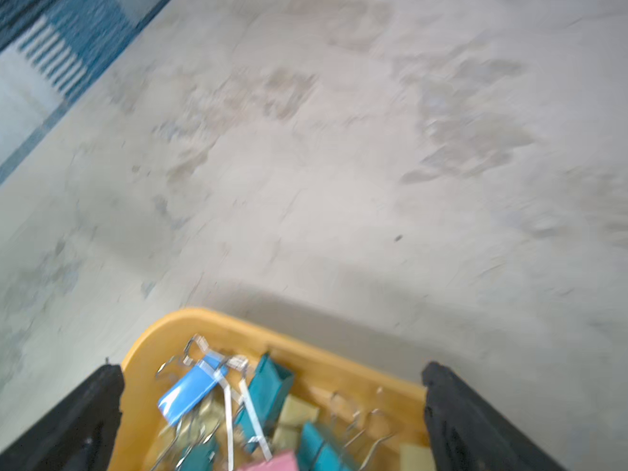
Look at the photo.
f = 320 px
end effector tip to the blue clip located at <188, 390> distance ... 16.9 centimetres
